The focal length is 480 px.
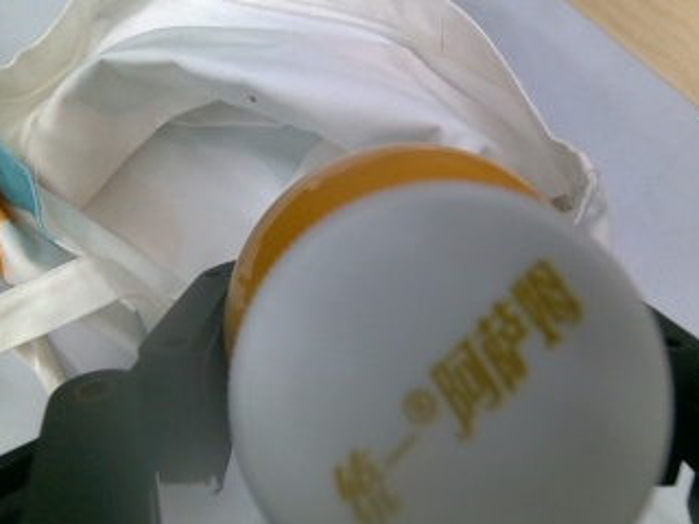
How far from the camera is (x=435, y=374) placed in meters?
0.061

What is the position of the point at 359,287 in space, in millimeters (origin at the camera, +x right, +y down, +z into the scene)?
(1, 3, 63)

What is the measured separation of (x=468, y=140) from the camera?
20.9cm

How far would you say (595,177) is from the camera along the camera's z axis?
0.176 m

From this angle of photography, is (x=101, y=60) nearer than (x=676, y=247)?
Yes

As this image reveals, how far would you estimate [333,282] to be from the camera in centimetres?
6.3

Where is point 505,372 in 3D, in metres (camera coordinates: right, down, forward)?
(0.020, 0.014, 0.061)

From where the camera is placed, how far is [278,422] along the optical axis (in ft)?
0.196

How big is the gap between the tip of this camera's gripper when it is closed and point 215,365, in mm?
44

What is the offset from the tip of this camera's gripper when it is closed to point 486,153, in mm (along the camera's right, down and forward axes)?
(52, -57, 100)

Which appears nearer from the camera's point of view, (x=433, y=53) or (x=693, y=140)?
(x=433, y=53)

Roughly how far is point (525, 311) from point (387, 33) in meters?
0.236

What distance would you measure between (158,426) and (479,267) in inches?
2.33

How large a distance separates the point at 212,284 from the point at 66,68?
0.695ft

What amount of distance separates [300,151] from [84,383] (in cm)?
24.3

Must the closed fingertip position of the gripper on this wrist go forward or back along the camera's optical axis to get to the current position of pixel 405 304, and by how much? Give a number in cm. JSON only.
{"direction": "back", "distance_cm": 5.0}

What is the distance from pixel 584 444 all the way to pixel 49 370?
0.328m

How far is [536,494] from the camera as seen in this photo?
0.059 meters

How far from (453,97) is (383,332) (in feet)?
0.735

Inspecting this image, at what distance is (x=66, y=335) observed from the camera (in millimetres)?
305

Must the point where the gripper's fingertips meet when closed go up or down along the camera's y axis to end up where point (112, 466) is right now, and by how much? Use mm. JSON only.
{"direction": "down", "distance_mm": 18}

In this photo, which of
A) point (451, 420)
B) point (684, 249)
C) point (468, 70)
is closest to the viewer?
point (451, 420)

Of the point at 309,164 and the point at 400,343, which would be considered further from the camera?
the point at 309,164

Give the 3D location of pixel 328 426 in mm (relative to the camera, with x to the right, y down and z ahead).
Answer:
(-3, 21, 59)

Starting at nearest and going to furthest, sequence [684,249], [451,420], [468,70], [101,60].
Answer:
[451,420] → [101,60] → [468,70] → [684,249]

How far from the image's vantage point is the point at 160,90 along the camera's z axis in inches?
9.94

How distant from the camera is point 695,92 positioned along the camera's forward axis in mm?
313
